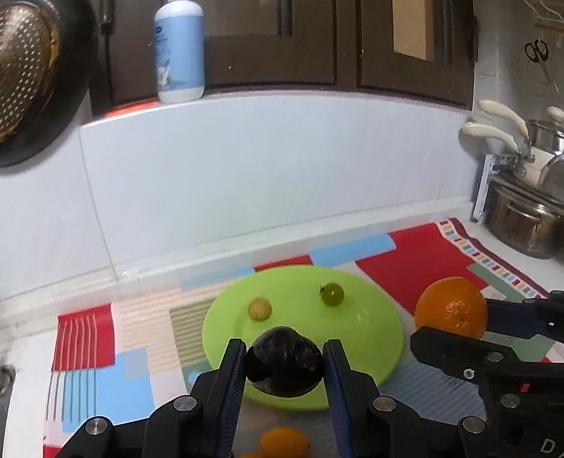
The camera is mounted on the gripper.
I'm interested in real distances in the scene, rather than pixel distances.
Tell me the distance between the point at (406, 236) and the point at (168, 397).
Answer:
44.9 centimeters
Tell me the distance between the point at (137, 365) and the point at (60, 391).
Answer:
9.9 centimeters
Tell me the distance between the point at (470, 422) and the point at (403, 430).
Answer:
2.1 centimeters
